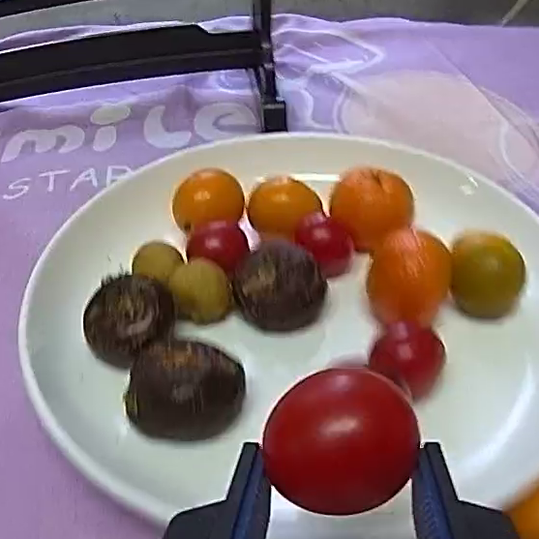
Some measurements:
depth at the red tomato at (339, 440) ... 10.6 cm
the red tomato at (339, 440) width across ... 3.0 cm
